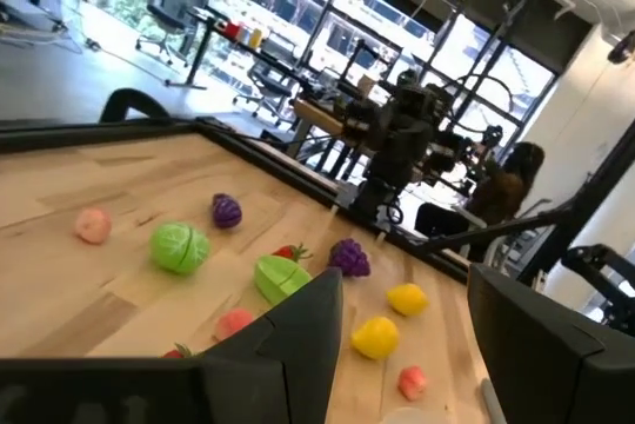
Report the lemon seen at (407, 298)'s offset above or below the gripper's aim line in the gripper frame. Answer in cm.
Down: 22.8 centimetres
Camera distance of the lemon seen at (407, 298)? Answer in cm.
Approx. 52.0 centimetres
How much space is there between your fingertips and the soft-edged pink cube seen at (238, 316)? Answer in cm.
Approx. 25.2 centimetres
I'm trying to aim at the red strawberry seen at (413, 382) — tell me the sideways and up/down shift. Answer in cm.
Right: 3.3 centimetres / down: 22.8 centimetres
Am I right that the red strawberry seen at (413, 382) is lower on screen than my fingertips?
Yes
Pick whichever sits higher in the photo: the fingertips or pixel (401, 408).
The fingertips
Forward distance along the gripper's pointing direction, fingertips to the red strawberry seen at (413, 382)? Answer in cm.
Approx. 20.1 centimetres
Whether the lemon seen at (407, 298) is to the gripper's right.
Yes
